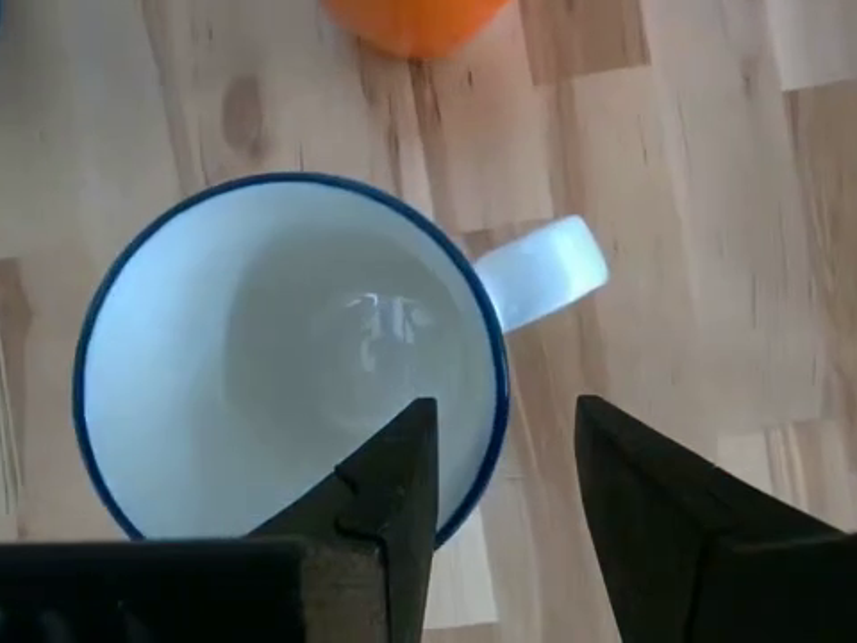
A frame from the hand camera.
Which direction, as seen by the camera, would carry the orange mug away from the handle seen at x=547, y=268 rather than toward it: left or right? Left.
Which way should a wrist camera swing, left or right, to re-center its view from the orange mug to the handle? Right.
Suppose the photo is turned upside down. Does the orange mug end up nearer the top than the handle? No.
